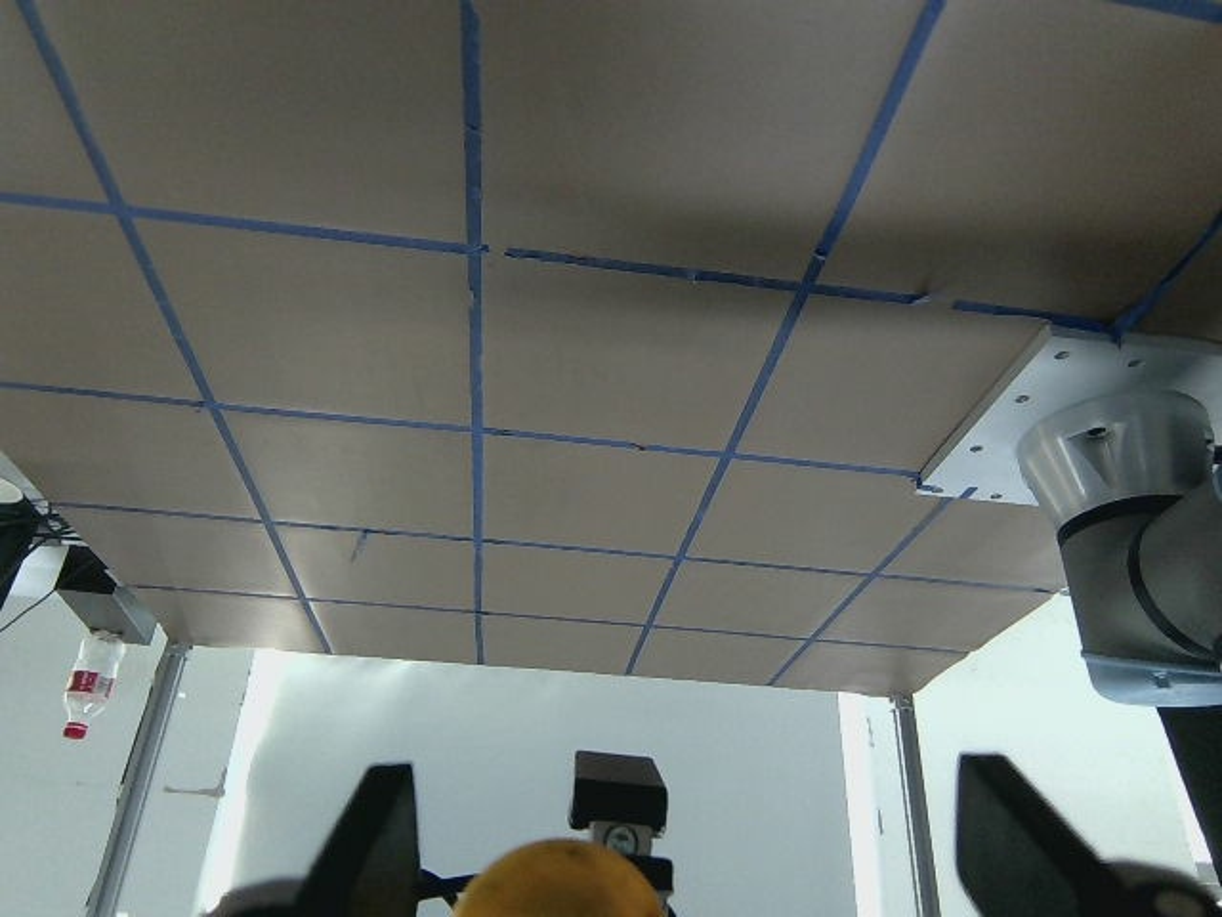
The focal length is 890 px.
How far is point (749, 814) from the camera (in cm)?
181.0
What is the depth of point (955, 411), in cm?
77.5
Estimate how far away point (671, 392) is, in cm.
76.7
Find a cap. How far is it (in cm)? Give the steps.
Position in the image: (564, 879)
Edges: (476, 877), (644, 877)
Size in the image = 644 - 476 = 168 px
True size ~ 4.6 cm
Depth = focal length * true size / size in the image = 890 * 4.6 / 168 = 24.4 cm
